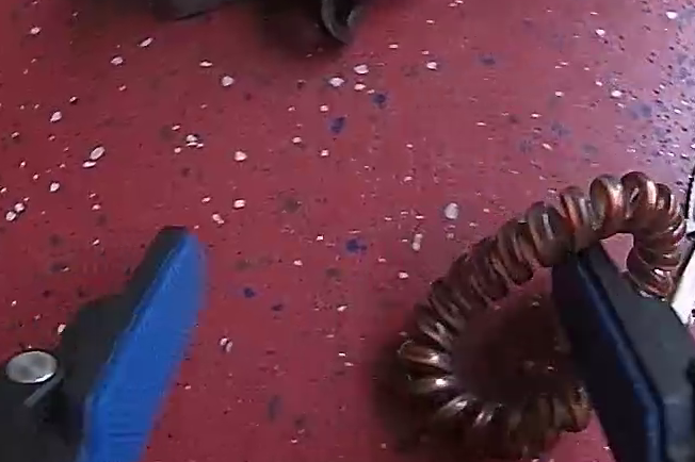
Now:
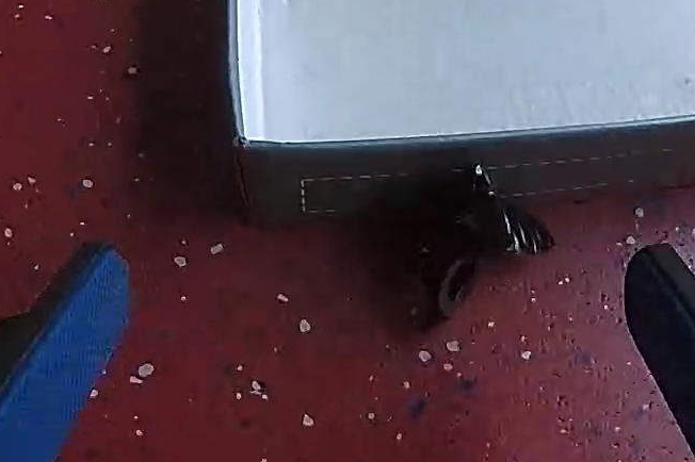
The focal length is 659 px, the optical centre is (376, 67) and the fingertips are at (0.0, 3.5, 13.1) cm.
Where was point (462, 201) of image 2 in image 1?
out of view
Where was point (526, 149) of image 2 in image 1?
out of view
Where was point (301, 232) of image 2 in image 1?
[212, 12]
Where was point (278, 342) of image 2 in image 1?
[206, 99]
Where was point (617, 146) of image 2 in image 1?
out of view
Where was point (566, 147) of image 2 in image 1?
out of view
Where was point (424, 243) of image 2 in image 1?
out of view
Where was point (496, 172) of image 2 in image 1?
out of view
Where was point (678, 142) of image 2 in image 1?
out of view
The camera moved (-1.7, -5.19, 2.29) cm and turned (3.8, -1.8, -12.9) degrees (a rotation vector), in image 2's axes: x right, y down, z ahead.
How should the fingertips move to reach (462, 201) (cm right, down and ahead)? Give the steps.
Match in image 1: out of view, so can't triangulate
Depth ≈ 14.0 cm
Right of the camera = (x − centre x) × depth ÷ focal length = (462 − 376) × 14.0 ÷ 659 = 1.8 cm
Down from the camera = (y − centre y) × depth ÷ focal length = (201 − 67) × 14.0 ÷ 659 = 2.8 cm
Offset = (right, down, depth) − fingertips = (1.8, 2.8, 14.0) − (0.0, 3.5, 13.1) = (1.8, -0.7, 0.9) cm
Is that point where the fingertips would close? maybe
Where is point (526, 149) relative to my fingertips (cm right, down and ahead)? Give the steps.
Match in image 1: out of view, so can't triangulate
Depth ≈ 13.6 cm
Right of the camera = (x − centre x) × depth ÷ focal length = (526 − 376) × 13.6 ÷ 659 = 3.1 cm
Down from the camera = (y − centre y) × depth ÷ focal length = (149 − 67) × 13.6 ÷ 659 = 1.7 cm
Offset = (right, down, depth) − fingertips = (3.1, 1.7, 13.6) − (0.0, 3.5, 13.1) = (3.1, -1.8, 0.5) cm
Is that point where the fingertips would close? maybe
